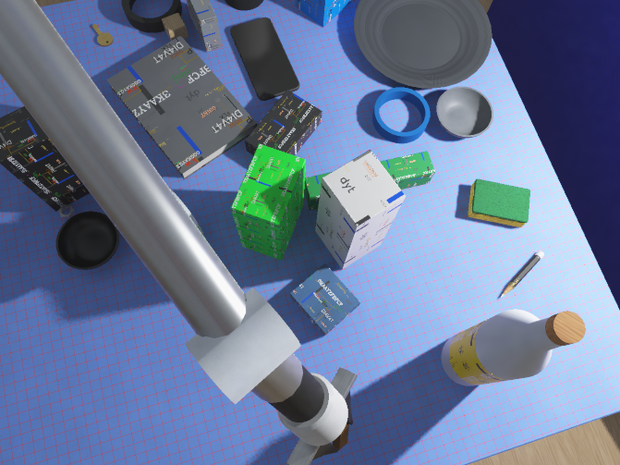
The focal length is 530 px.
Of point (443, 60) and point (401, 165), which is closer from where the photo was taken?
point (401, 165)

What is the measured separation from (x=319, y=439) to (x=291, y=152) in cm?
44.5

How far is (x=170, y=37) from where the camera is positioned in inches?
35.74

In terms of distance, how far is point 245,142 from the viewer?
83.5cm

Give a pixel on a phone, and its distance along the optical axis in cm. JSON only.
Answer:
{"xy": [264, 58], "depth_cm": 91.0}

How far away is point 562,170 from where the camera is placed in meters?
1.199

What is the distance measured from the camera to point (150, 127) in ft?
2.776

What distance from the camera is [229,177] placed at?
2.775 ft

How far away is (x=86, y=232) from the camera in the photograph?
0.805 meters

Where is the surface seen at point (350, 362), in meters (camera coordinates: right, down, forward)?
(0.058, 0.187, 0.759)

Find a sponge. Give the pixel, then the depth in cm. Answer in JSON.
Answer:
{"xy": [499, 202], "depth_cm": 81.8}

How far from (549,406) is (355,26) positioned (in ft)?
2.227

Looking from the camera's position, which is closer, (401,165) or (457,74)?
(401,165)

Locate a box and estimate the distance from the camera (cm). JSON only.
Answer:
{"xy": [202, 15], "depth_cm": 85.3}

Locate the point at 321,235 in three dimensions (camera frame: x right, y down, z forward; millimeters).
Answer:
(17, 4, 803)

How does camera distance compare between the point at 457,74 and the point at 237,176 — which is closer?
the point at 237,176

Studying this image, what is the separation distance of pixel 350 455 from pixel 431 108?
0.563m

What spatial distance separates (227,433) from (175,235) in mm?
414

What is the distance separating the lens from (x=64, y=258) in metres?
0.774

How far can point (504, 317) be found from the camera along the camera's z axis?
0.584 meters
